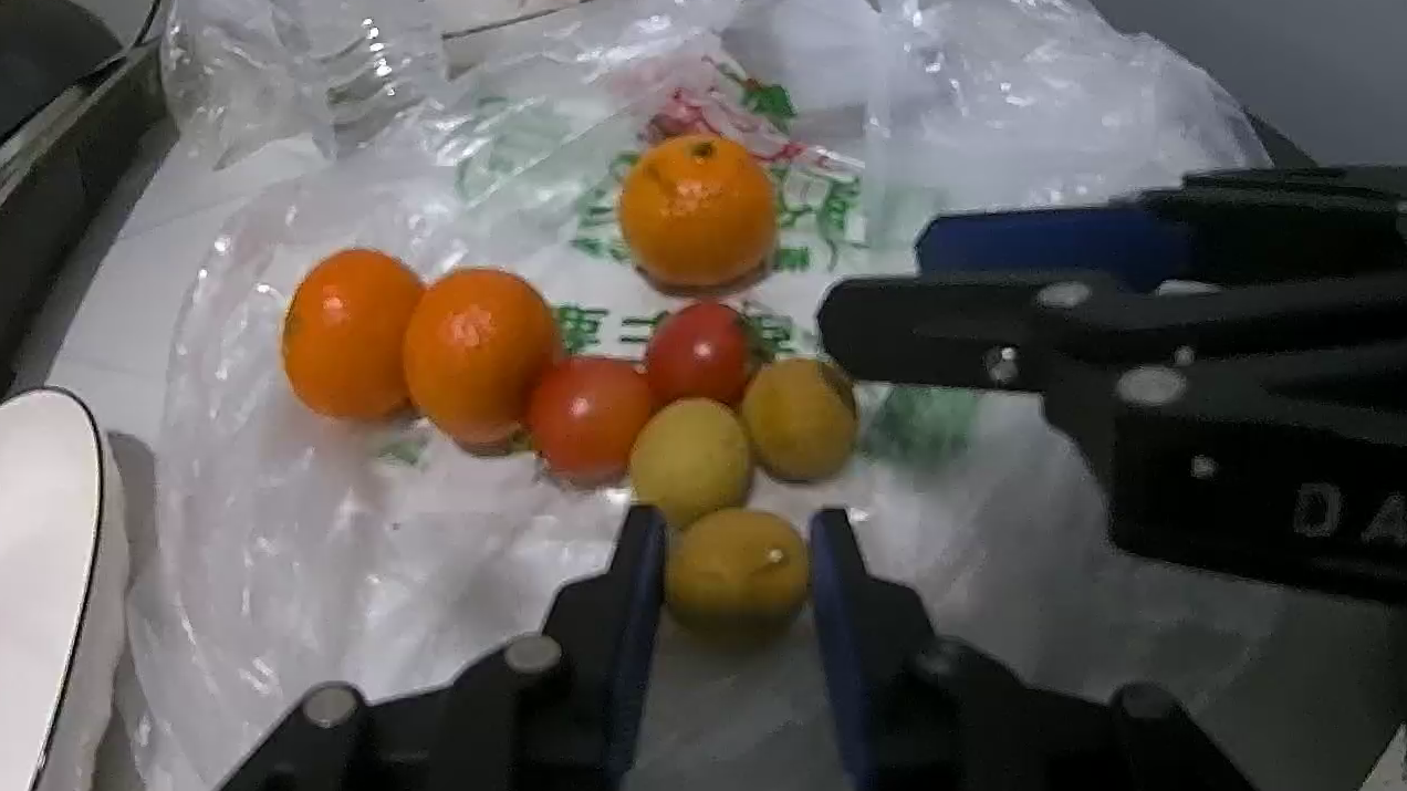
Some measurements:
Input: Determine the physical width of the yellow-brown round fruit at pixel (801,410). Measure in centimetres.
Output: Around 2.4cm across.
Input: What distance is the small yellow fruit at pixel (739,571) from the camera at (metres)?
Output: About 0.106m from the camera.
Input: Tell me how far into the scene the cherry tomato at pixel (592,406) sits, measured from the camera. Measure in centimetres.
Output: Close to 13.7cm.
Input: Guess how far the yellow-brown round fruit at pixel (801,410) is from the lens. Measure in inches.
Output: Around 5.3in.
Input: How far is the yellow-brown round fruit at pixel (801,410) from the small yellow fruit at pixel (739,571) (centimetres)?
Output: 3.9cm or so.
